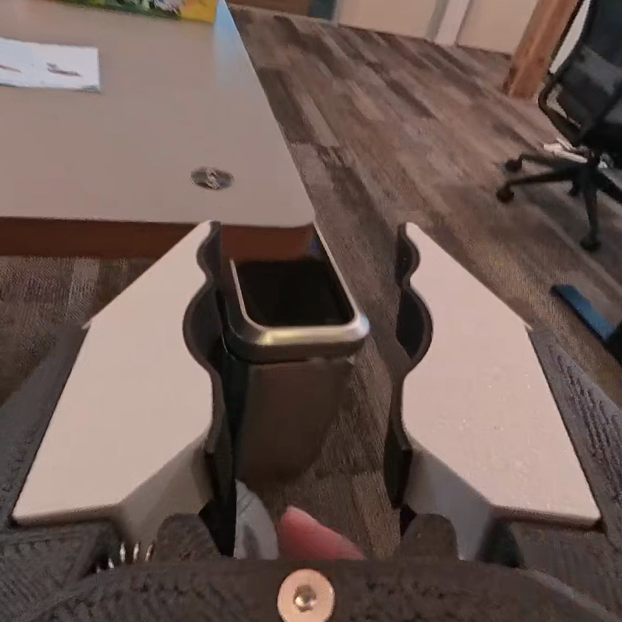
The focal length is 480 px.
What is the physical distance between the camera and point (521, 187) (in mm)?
2192

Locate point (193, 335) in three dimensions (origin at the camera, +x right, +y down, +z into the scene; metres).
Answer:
(-0.023, 0.004, 0.095)

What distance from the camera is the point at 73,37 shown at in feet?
1.785

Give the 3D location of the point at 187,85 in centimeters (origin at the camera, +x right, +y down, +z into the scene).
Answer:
(-13.5, -25.0, 50.3)

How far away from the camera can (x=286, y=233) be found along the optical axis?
13.68 inches

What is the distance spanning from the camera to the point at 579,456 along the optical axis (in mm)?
71

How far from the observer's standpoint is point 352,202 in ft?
5.842

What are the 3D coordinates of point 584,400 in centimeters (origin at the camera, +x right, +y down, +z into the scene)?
(4.4, 1.4, 7.9)

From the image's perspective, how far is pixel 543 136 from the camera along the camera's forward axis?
2823mm

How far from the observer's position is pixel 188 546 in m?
0.061

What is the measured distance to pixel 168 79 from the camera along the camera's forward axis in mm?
506

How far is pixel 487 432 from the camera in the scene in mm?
74
